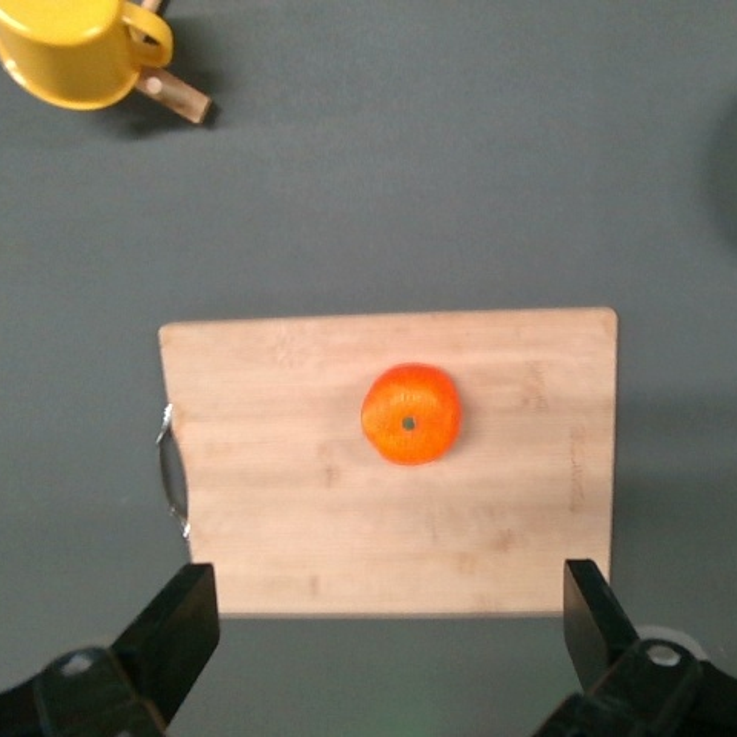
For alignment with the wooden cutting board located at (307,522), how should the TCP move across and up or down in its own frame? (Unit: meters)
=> The gripper should go 0.086 m to the left and 0.080 m down.
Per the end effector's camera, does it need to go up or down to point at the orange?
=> The gripper should go up.
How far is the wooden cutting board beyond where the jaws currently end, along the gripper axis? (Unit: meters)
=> Looks like 0.296 m.
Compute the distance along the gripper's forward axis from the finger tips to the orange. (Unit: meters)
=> Close to 0.220 m.
